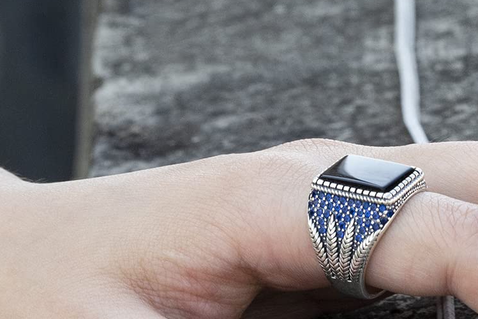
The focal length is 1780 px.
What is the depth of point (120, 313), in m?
0.351
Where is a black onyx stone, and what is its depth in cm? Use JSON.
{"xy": [367, 173], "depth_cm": 35.6}
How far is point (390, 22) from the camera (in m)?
0.481
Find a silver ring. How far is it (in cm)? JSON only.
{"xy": [357, 215], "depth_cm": 34.9}
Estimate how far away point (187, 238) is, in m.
0.356
